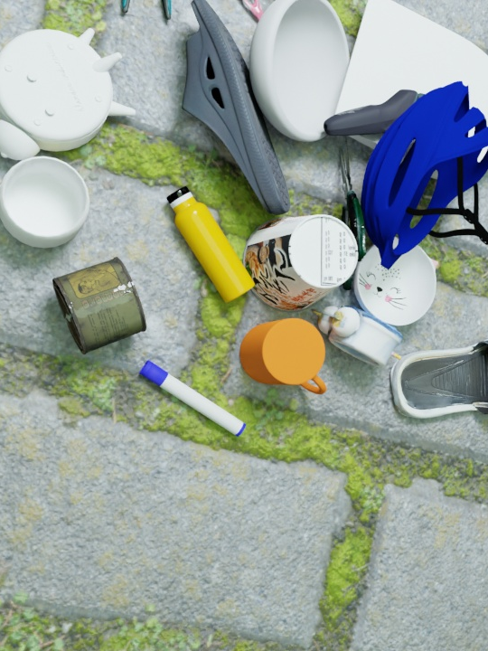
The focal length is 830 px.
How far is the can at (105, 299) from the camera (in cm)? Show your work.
Opposite edges: (86, 267), (115, 341)
Actual size parallel to the image plane ≈ 8.9 cm
Size in pixels = √((115 - 86)² + (341 - 267)²) = 79 px
Distance = focal length × actual size / size in pixels = 830 × 8.9 / 79 = 93.5 cm
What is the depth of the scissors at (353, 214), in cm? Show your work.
Opposite edges: (344, 138), (349, 290)
Actual size parallel to the image plane ≈ 19.6 cm
Size in pixels = √((349 - 344)² + (290 - 138)²) = 152 px
Distance = focal length × actual size / size in pixels = 830 × 19.6 / 152 = 107.0 cm
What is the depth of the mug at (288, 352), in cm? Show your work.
Opposite edges: (239, 356), (325, 356)
Actual size parallel to the image plane ≈ 10.5 cm
Size in pixels = 325 - 239 = 86 px
Distance = focal length × actual size / size in pixels = 830 × 10.5 / 86 = 101.3 cm
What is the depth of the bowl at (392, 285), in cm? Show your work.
Opposite edges: (352, 288), (436, 287)
Actual size parallel to the image plane ≈ 11.0 cm
Size in pixels = √((436 - 352)² + (288 - 287)²) = 84 px
Distance = focal length × actual size / size in pixels = 830 × 11.0 / 84 = 108.7 cm
